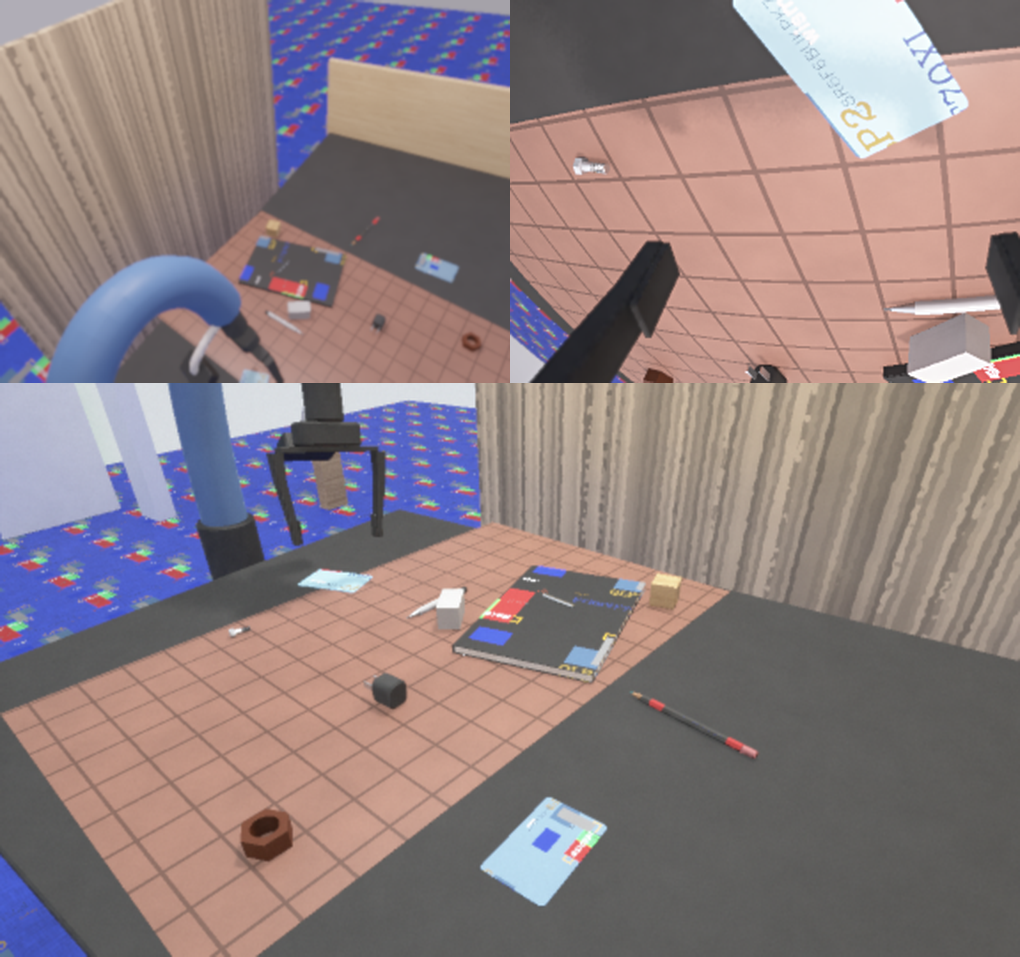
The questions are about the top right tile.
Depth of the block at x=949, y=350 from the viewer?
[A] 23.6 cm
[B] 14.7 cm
A
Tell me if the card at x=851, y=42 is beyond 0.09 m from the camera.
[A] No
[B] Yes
B
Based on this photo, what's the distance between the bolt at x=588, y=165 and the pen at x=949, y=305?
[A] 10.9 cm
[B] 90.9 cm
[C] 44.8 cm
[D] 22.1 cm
D
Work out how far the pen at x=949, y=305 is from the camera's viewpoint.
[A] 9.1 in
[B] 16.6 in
A
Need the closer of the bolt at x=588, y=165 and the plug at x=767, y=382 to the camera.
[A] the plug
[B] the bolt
B
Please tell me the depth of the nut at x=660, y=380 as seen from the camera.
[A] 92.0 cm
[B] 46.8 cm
B
